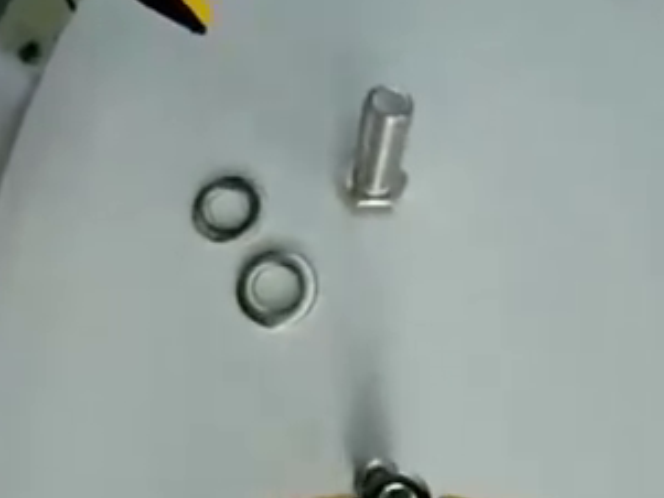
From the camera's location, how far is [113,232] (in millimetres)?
219

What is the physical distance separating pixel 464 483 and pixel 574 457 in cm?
5.5

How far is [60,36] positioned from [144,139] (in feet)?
0.502

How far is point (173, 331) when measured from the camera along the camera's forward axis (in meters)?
0.199

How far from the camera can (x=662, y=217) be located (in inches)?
9.11

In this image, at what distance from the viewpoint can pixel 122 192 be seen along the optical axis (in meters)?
0.228

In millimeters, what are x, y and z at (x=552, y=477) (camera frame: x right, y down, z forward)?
(98, 101, 173)

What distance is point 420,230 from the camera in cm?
22.1

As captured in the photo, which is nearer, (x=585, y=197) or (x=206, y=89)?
(x=585, y=197)

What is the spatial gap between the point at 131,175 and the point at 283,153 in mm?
83

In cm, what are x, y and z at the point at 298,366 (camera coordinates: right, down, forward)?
(-1.4, 5.0, 19.4)

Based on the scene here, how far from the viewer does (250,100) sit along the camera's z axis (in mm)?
252

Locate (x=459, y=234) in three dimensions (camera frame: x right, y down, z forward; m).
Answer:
(0.062, -0.008, 0.221)

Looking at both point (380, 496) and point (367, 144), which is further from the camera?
point (367, 144)

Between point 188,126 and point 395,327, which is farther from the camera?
point 188,126

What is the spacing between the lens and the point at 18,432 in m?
0.177

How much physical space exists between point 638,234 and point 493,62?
5.53 inches

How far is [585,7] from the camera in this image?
1.022 ft

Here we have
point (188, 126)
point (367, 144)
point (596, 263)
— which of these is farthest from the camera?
point (188, 126)

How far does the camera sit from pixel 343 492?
0.566 ft

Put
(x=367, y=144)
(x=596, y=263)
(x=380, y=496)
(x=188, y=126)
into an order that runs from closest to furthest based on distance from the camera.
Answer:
(x=380, y=496) < (x=367, y=144) < (x=596, y=263) < (x=188, y=126)

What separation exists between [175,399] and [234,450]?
0.034 metres

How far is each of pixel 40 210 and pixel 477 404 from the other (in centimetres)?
24.7
